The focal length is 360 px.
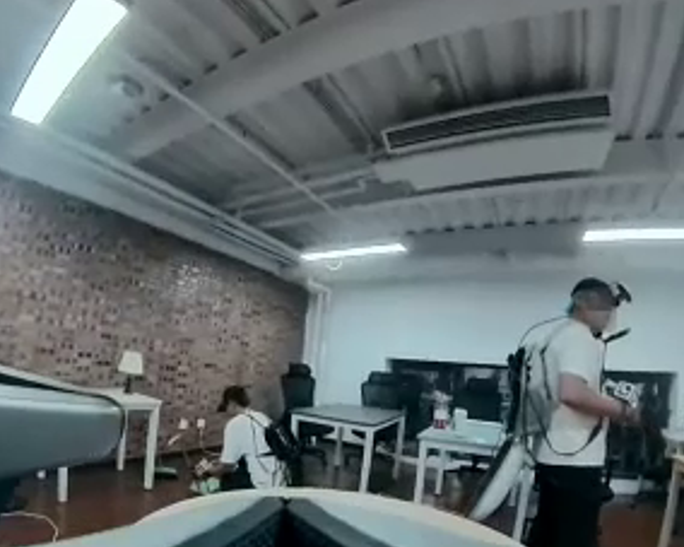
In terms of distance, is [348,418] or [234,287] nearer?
[348,418]

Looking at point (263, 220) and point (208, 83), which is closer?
point (208, 83)

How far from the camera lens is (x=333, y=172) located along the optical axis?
10.234ft

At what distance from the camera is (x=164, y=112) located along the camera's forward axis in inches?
91.56

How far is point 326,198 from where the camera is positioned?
3459 mm

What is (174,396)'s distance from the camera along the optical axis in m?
3.33

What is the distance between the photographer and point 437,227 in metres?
4.65

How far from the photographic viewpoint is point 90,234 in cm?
266.7

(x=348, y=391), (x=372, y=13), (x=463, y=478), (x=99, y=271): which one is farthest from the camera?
(x=348, y=391)

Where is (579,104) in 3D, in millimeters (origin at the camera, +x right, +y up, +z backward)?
(1391, 991, -1898)

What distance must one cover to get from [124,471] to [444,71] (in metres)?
3.94

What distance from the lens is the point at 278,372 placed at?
490.5cm

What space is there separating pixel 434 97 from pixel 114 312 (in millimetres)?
3096

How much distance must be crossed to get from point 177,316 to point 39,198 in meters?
1.73

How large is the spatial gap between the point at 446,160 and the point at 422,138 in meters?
0.30

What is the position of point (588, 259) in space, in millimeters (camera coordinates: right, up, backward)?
(2645, 197, -3607)

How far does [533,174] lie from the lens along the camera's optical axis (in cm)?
269.3

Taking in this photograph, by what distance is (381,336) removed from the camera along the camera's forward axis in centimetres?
497.4

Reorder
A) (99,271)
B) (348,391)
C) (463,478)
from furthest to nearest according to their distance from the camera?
1. (348,391)
2. (463,478)
3. (99,271)

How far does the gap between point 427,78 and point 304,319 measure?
13.183 feet

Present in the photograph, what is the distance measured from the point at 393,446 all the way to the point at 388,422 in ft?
4.46

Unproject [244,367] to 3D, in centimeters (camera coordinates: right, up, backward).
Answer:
(-120.4, -116.8, -428.6)

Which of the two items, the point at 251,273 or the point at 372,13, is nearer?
the point at 372,13
